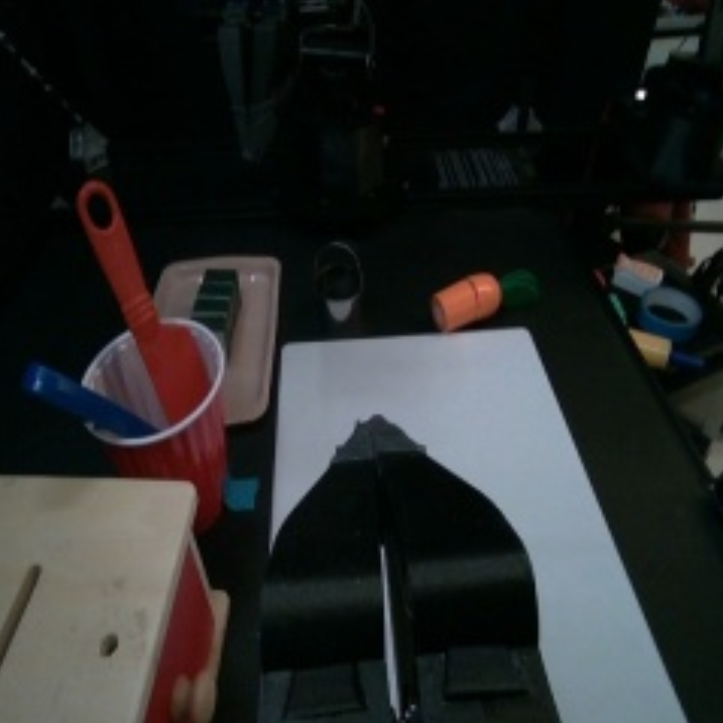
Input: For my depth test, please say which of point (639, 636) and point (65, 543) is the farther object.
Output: point (639, 636)
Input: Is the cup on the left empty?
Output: No, it has a red-handled utensil and a blue item in it.
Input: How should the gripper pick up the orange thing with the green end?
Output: Grip it gently across the orange body.
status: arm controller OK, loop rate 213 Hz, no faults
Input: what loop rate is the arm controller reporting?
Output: 213 Hz
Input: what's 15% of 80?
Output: 12
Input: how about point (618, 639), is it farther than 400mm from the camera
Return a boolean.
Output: false
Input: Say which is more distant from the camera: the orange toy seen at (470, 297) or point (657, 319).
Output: point (657, 319)
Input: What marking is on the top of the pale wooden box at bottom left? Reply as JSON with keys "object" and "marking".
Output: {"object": "pale wooden box", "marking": "a long slot and a small round hole"}
